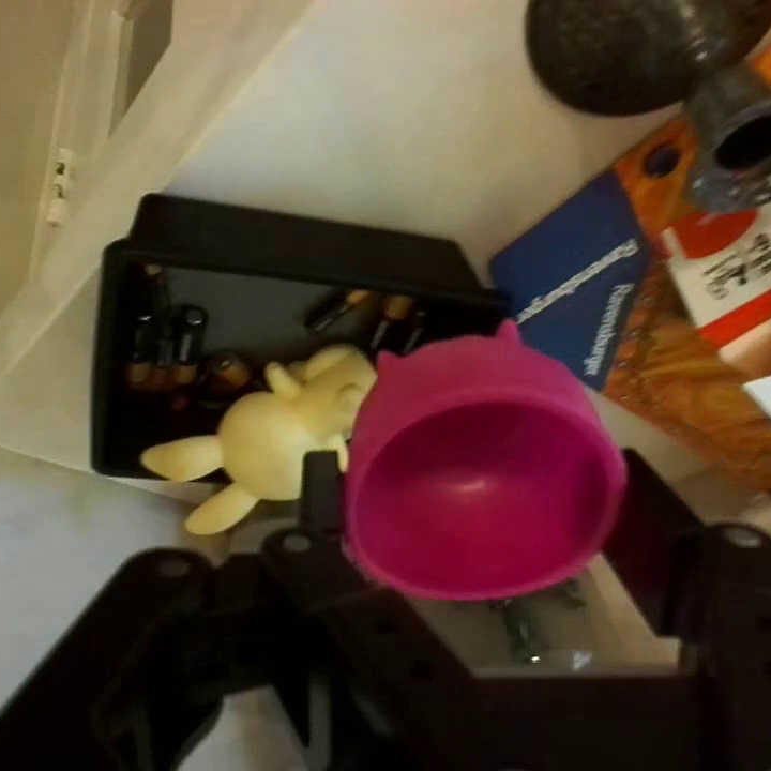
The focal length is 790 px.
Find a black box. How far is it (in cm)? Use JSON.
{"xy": [305, 246], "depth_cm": 31.7}
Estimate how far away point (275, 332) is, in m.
0.401
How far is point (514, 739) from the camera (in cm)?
7.6
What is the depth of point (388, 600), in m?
0.101
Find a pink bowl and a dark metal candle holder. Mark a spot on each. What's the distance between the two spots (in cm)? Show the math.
Pink bowl: at (481, 503), depth ≈ 18.1 cm
Dark metal candle holder: at (749, 139), depth ≈ 23.8 cm
Gap in the image plane ≈ 13.7 cm
Depth gap = 23.8 - 18.1 = 5.7 cm
Straight-line distance = sqrt(gap in the image plane^2 + depth gap^2) = sqrt(13.7^2 + 5.7^2) = 14.8 cm
